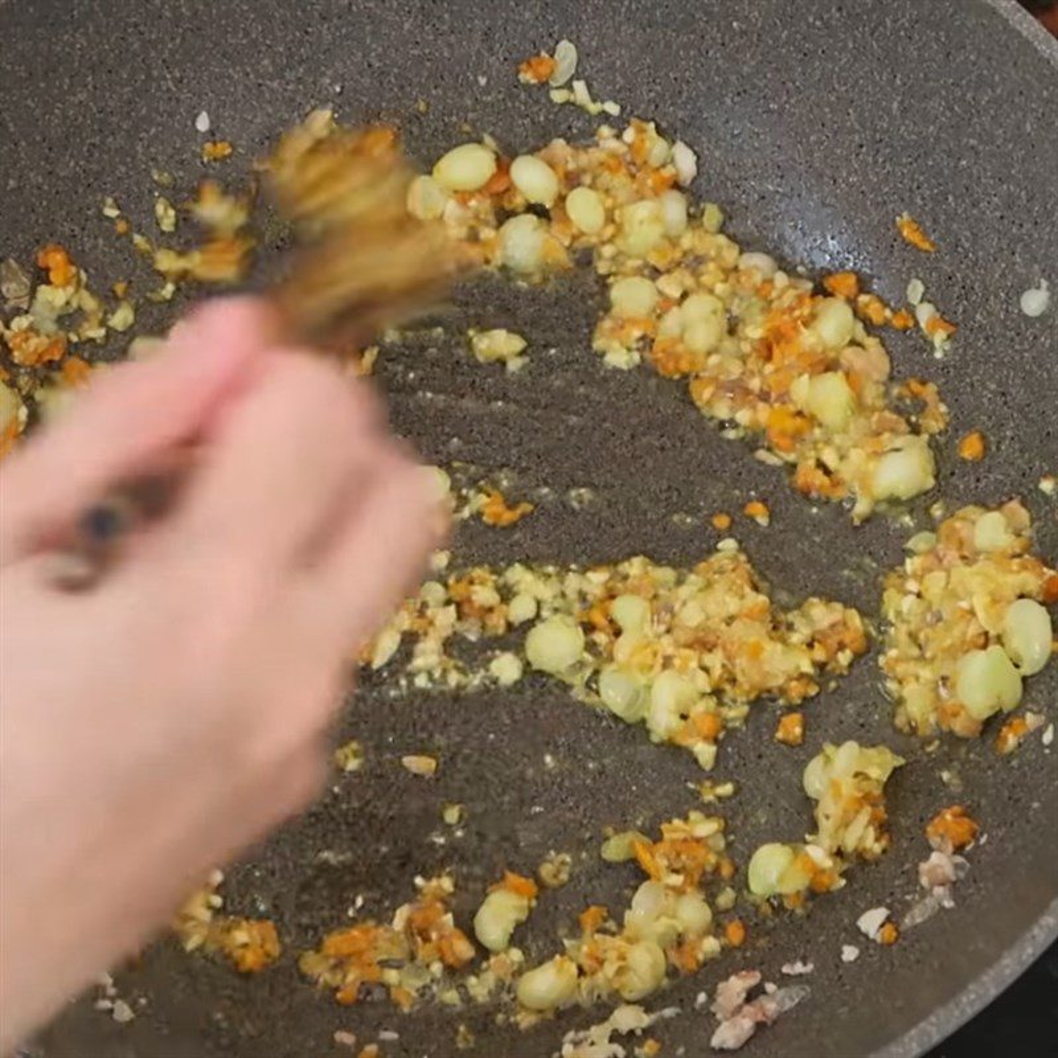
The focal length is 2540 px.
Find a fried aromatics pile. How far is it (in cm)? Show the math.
Location: (702, 306)
Endpoints: (468, 143), (933, 468)
Size in the image = sqrt((933 - 468)^2 + (468 - 143)^2) = 567 px
Actual size: about 12.5 cm
Depth = focal length * actual size / size in the image = 2540 * 12.5 / 567 = 56.0 cm
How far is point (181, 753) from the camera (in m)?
0.37
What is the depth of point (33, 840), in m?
0.37
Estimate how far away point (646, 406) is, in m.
0.55
